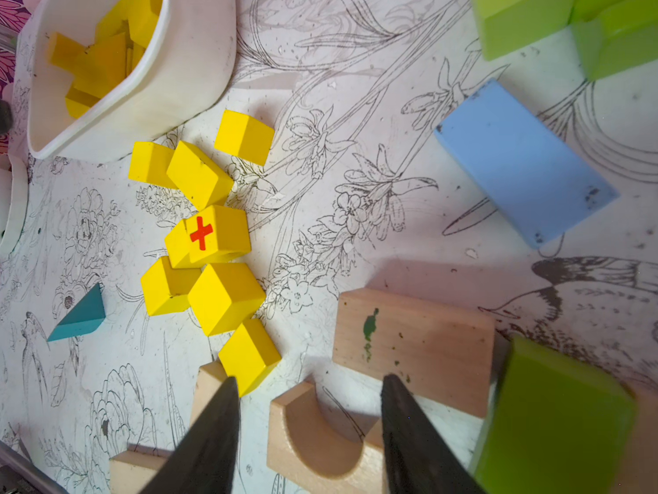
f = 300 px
planar TCP move to the green block at pixel 552,422 (meters; use signs: + is right and up) ... [0.07, 0.00]
end-effector offset to the tan arch block at pixel 319,438 (meters; count right and up and forward as positive) ... [0.00, -0.07, 0.03]
